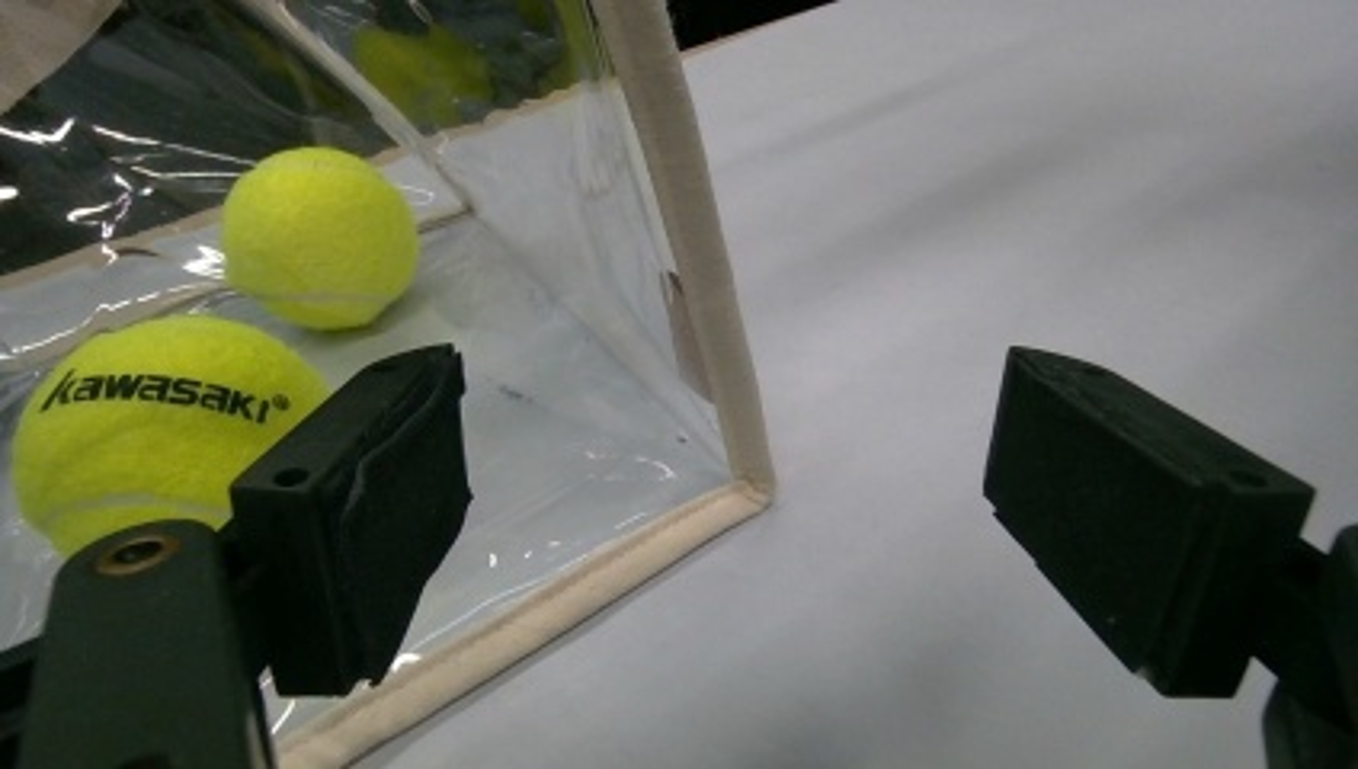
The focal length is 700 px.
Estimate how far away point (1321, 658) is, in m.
0.061
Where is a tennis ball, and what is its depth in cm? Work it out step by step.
Position in the image: (318, 219)
Edges: (320, 148), (320, 328)
Apparent span = 328 - 148 = 180 px
Real span ≈ 6.5 cm
Distance from the camera = focal length * real span / apparent span = 700 * 6.5 / 180 = 25.3 cm
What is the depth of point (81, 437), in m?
0.150
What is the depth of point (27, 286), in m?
0.341
